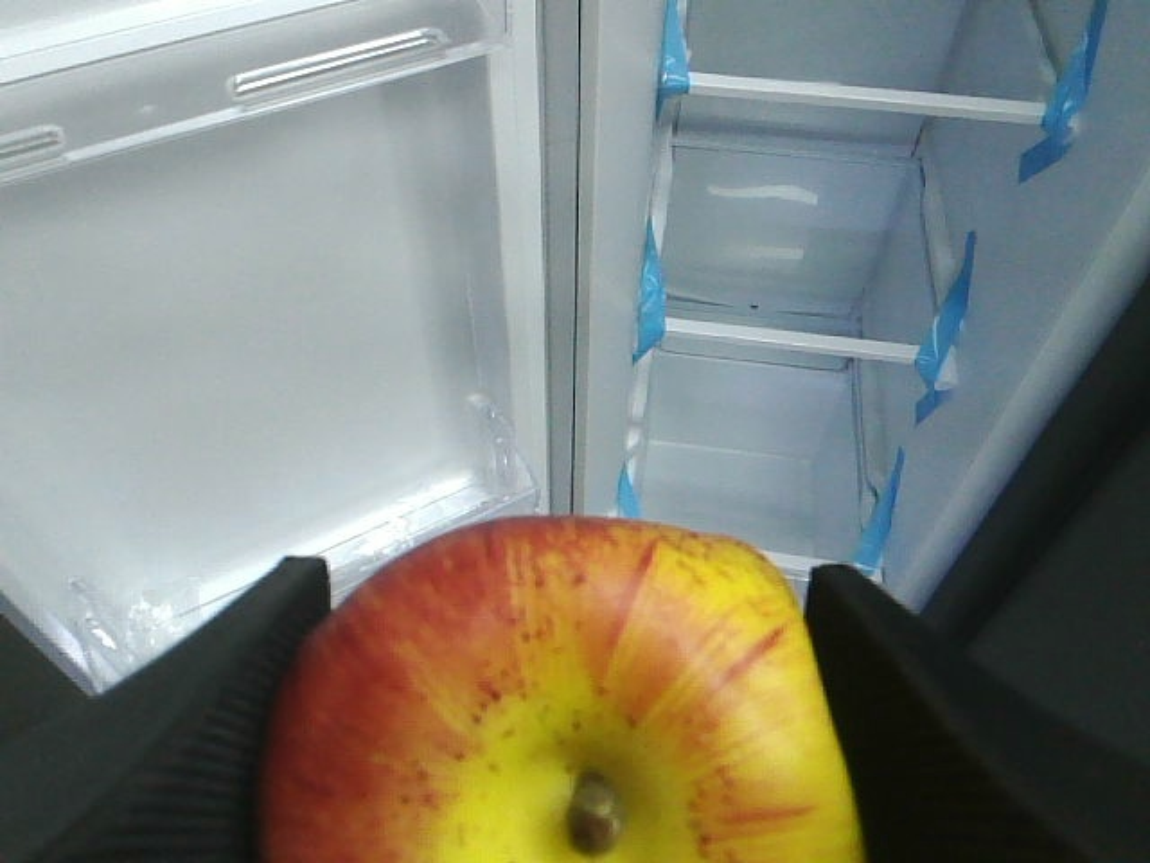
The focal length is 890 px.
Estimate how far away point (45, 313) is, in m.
0.408
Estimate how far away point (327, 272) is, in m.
0.477
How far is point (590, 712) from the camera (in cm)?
9.0
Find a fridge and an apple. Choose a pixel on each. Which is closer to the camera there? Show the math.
Fridge: at (369, 277), depth ≈ 49.4 cm
Apple: at (545, 691), depth ≈ 9.0 cm
Depths: 9.0 < 49.4
Closer: apple
